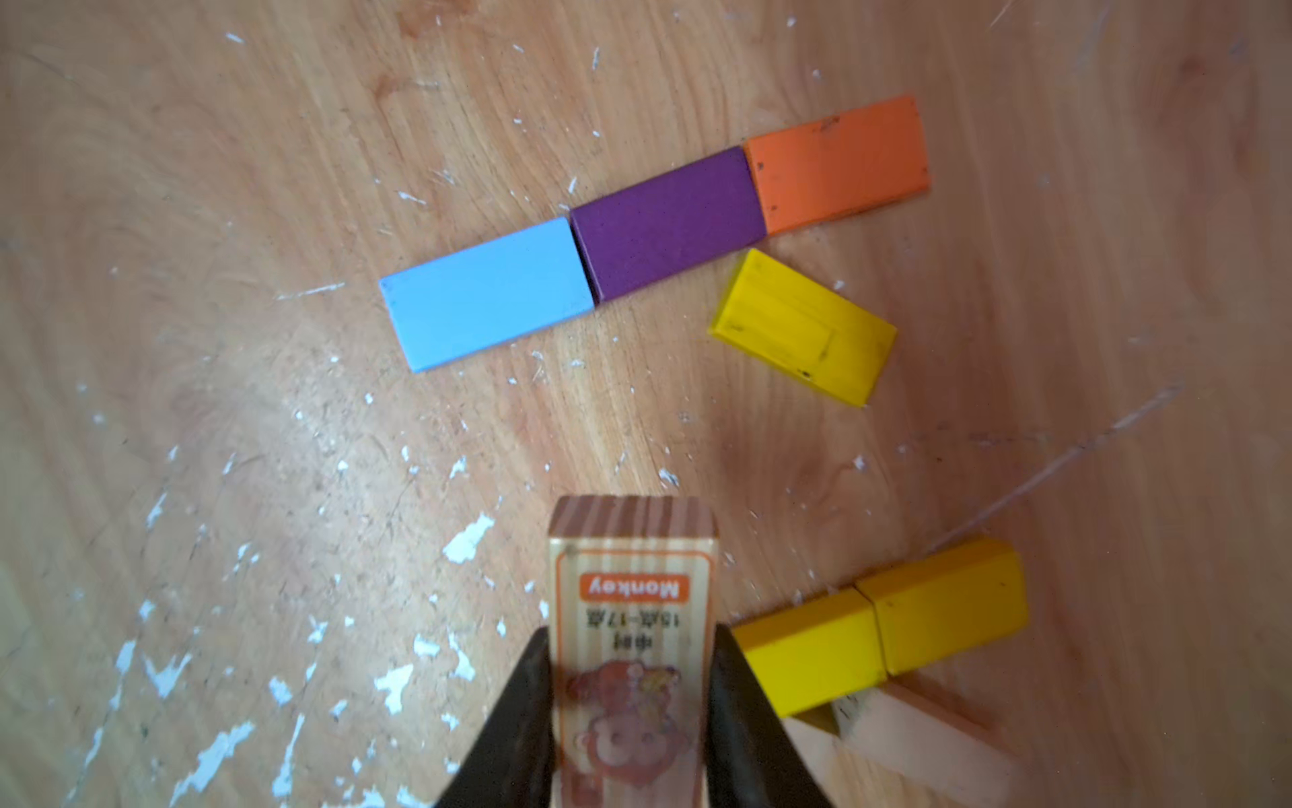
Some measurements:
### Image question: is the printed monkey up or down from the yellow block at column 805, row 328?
down

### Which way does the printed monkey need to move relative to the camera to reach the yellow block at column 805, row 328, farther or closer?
farther

